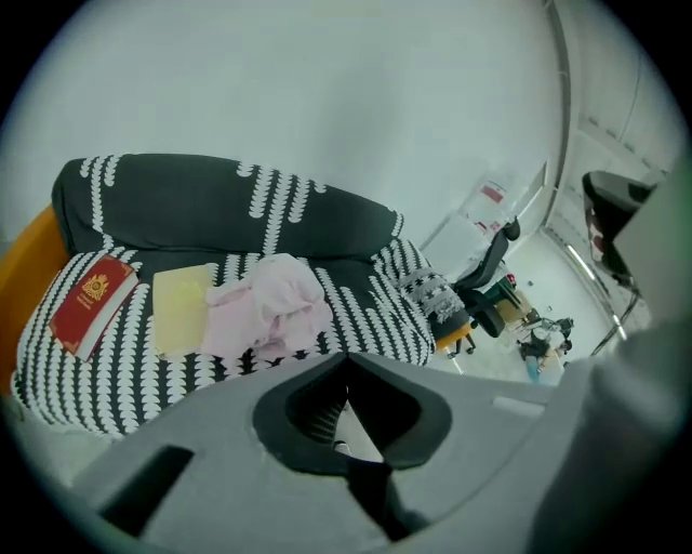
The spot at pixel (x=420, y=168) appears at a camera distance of 69.4 cm.
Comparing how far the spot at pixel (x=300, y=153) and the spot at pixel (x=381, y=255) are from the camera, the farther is the spot at pixel (x=381, y=255).
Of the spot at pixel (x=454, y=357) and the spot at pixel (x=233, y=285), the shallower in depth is the spot at pixel (x=233, y=285).
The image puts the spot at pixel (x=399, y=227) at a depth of 85.8 cm.
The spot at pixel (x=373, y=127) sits 48.8 cm from the camera.
